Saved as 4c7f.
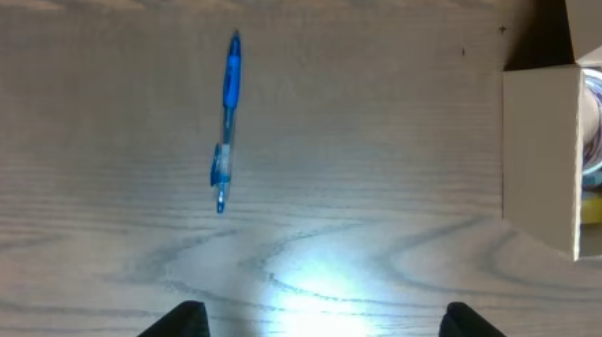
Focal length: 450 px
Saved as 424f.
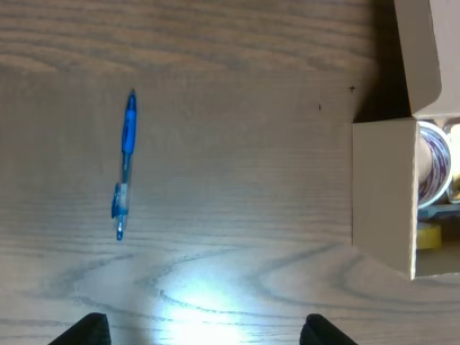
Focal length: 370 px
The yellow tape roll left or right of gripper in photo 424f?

right

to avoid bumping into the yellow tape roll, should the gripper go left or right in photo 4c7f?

left

